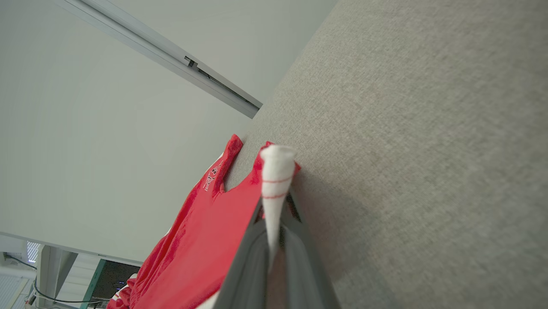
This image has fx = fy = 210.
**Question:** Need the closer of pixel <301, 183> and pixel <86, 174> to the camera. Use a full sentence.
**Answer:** Between pixel <301, 183> and pixel <86, 174>, the one more in the foreground is pixel <301, 183>.

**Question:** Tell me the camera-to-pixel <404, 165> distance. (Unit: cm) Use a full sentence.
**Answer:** The distance between the lens and pixel <404, 165> is 10.3 centimetres.

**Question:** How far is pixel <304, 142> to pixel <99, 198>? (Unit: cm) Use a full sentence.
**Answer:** Pixel <304, 142> and pixel <99, 198> are 94.8 centimetres apart.

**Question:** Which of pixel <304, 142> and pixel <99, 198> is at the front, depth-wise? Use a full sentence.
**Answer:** In the comparison between pixel <304, 142> and pixel <99, 198>, the closer to the camera is pixel <304, 142>.

